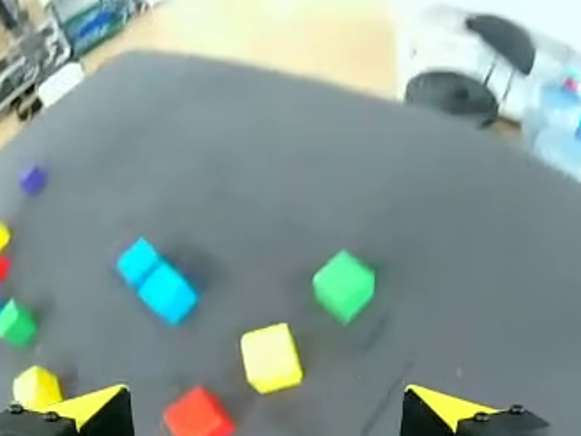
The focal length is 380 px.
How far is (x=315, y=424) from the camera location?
0.22m

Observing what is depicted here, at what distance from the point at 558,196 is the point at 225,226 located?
0.33 metres

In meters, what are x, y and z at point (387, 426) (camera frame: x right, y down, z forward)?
(0.064, 0.132, 0.207)

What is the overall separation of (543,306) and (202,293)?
0.28m

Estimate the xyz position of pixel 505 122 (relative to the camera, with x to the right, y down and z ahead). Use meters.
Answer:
(0.822, -0.387, 1.233)

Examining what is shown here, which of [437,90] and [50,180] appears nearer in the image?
[50,180]

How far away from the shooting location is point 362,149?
1.221 ft

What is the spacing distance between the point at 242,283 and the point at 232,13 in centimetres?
310.1

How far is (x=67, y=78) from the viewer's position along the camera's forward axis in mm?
2020

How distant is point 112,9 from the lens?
3136 mm

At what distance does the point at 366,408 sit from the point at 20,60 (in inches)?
143.53

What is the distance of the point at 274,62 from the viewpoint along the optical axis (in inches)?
81.62

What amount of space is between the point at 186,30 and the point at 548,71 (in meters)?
2.62

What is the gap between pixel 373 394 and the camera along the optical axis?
0.22 meters

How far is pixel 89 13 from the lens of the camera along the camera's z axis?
299.8cm

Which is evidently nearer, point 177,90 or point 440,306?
point 440,306

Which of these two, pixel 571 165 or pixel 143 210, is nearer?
pixel 143 210

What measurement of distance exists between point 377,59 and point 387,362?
2.01 meters

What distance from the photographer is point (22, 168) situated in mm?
511

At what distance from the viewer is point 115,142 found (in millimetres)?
475

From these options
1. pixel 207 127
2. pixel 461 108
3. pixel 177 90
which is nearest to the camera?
pixel 207 127

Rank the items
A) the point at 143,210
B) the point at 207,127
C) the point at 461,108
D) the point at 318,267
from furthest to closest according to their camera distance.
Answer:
the point at 461,108
the point at 207,127
the point at 143,210
the point at 318,267

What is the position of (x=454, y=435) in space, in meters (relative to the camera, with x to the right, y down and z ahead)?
(0.038, 0.048, 0.069)
